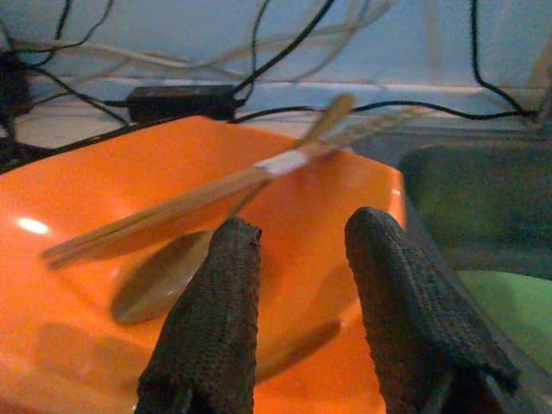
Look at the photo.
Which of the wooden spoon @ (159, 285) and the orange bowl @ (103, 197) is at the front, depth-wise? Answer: wooden spoon
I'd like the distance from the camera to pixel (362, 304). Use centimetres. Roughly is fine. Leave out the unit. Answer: 9
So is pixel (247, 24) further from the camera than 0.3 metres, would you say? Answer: yep
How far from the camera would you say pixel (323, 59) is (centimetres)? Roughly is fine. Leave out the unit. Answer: 45
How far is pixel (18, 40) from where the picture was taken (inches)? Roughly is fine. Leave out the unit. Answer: 18
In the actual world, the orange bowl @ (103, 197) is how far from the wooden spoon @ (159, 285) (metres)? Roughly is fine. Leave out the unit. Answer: 0.07
